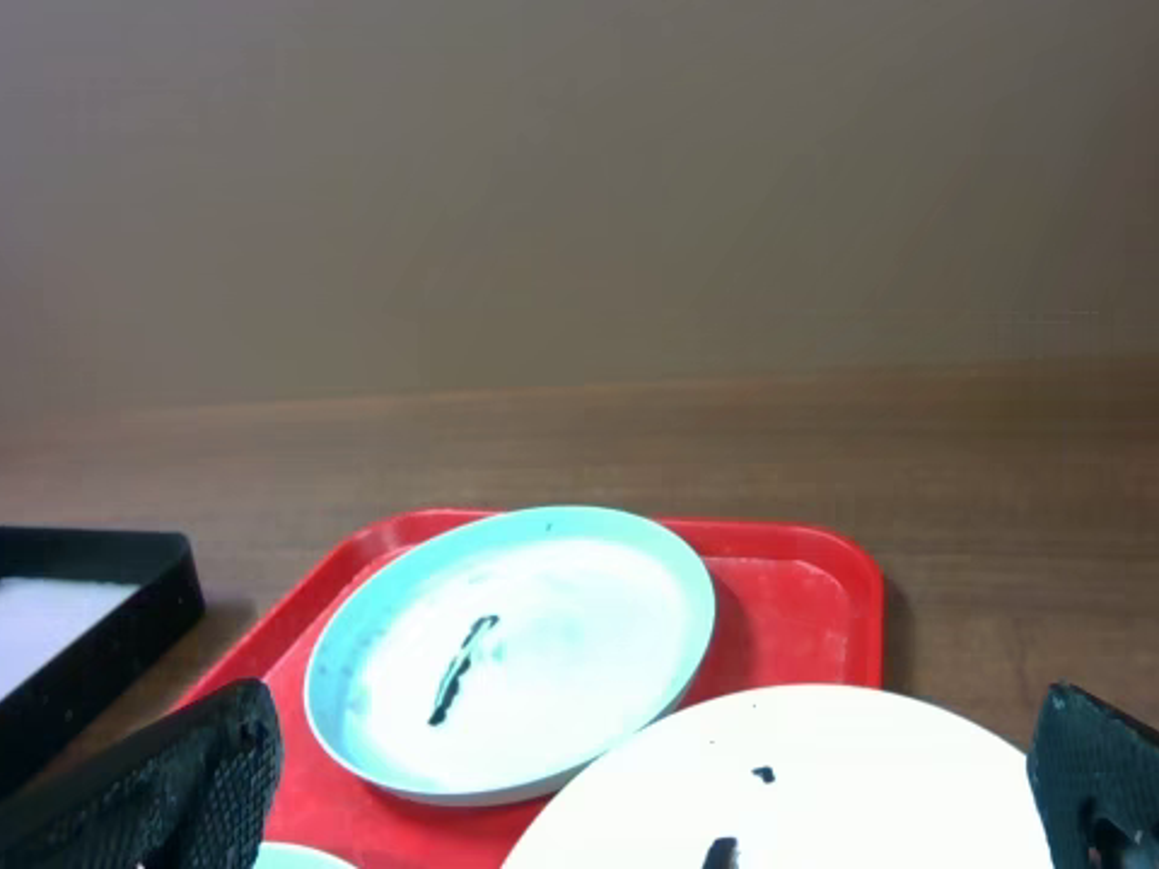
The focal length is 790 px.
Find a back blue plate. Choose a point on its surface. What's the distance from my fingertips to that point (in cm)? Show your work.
Where the fingertips would meet: at (652, 719), depth ≈ 9.5 cm
Back blue plate: at (510, 650), depth ≈ 37.3 cm
Ahead = object depth − fingertip depth = 37.3 − 9.5 = 27.8 cm
Right of the fingertips ≈ -6.8 cm
Down from the fingertips ≈ 7.0 cm
Distance = √(ahead² + right² + down²) = √(27.8² + (-6.8)² + 7.0²) = 29.5 cm
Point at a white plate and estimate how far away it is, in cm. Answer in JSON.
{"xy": [819, 785], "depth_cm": 27.2}
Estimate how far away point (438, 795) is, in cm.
28.8
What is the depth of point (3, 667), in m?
0.410
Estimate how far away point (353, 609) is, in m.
0.394
